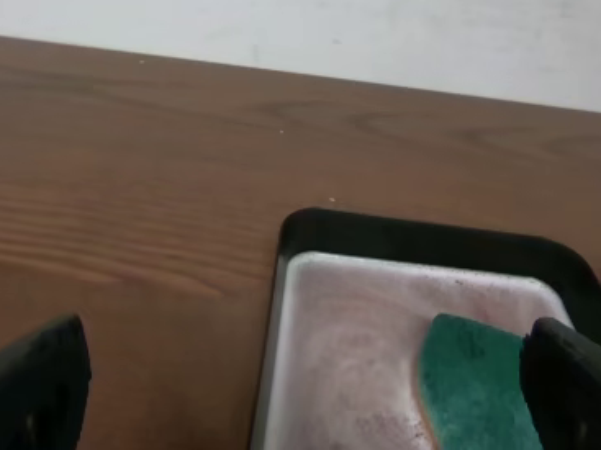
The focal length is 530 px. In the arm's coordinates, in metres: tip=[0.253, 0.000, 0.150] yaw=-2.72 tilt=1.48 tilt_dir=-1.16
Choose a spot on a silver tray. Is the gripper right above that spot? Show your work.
Silver tray: at (307, 391)
Spot straight below the gripper: below the picture
Offset right in the picture ≈ 0.020 m
Offset up in the picture ≈ 0.094 m
Picture right, in the arm's axes = (cos(yaw), sin(yaw)) = (cos(-2.72), sin(-2.72)) = (-0.912, -0.409)
Picture up, in the arm's axes = (-sin(yaw), cos(yaw)) = (0.409, -0.912)
Move = offset right · picture right + offset up · picture up = 0.020 · (-0.912, -0.409) + 0.094 · (0.409, -0.912) = (0.020, -0.094) m
Goal = tip + move = (0.253, 0.000) + (0.020, -0.094) = (0.273, -0.094) m
Length of the move = √(0.020² + (-0.094)²) = 0.096 m
Lined up (within 0.02 m)? 0.096 ≥ 0.02, so no
